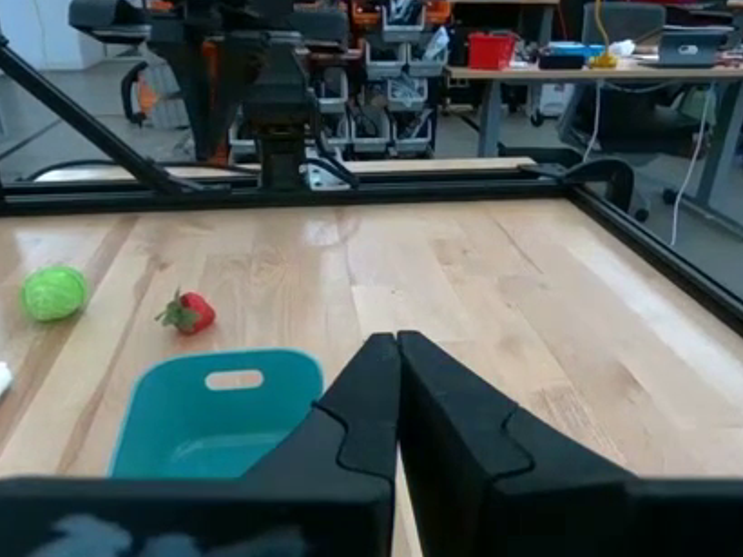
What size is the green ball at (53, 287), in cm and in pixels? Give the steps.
Real size ≈ 4.4 cm
Edges: (53, 267), (53, 320)
Size in pixels = 320 - 267 = 53 px
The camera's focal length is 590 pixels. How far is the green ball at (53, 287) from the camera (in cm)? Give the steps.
Depth = focal length · real size / size in pixels = 590 · 4.4 / 53 = 49.0 cm
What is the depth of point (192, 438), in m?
0.36
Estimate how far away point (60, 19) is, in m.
4.98
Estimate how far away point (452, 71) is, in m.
2.21
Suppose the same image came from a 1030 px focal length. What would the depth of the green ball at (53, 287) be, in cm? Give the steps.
Depth = focal length · real size / size in pixels = 1030 · 4.4 / 53 = 85.5 cm
